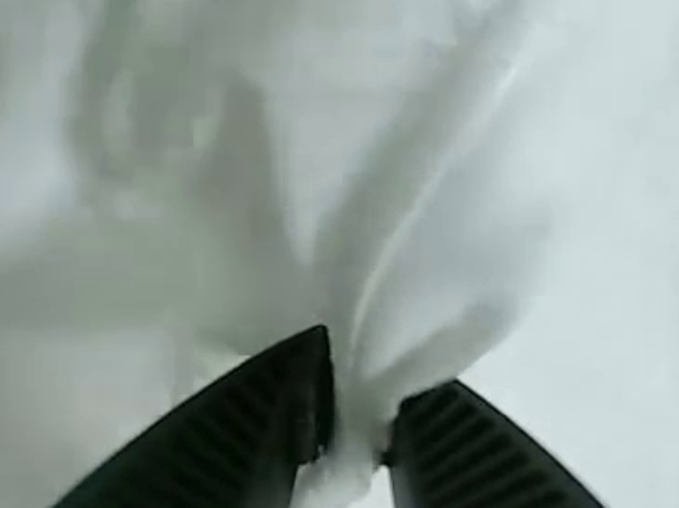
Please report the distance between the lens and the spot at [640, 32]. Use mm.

The depth is 170mm.

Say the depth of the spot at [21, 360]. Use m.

I'd estimate 0.200m.

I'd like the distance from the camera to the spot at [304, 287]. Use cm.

The camera is 17.8cm from the spot at [304, 287].

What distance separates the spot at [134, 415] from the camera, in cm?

Its depth is about 20.5cm.

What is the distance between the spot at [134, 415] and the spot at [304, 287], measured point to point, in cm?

Estimated: 5.8cm.

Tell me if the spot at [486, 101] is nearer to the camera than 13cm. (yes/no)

No.

